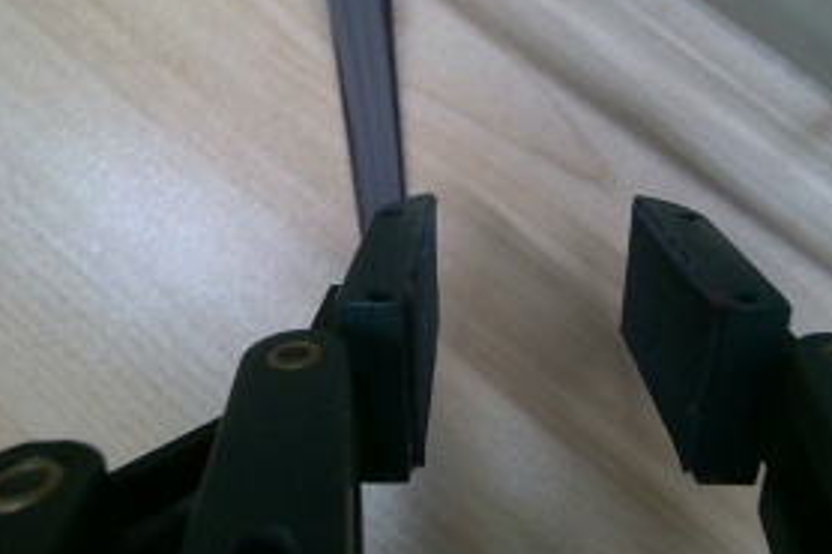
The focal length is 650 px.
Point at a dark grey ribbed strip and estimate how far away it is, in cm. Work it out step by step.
Location: (360, 34)
Edge pixels: (332, 50), (394, 42)
Size in pixels = sqrt((394 - 332)^2 + (50 - 42)^2) = 63 px
Physical size: about 1.1 cm
Distance from the camera = focal length * physical size / size in pixels = 650 * 1.1 / 63 = 11.3 cm
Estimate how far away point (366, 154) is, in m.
0.12
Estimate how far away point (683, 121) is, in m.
0.12
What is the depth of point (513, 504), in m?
0.12
